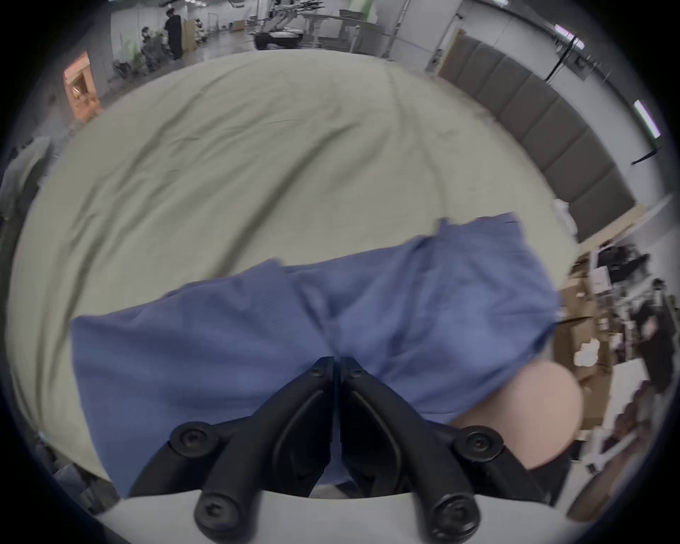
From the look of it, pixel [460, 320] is 0.15 metres from the camera.
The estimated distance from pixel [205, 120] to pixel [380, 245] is 0.29 metres.
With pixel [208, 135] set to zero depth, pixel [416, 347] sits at -0.03 metres.
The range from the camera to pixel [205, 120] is 0.18 metres.
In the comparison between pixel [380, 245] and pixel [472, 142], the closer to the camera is pixel [380, 245].
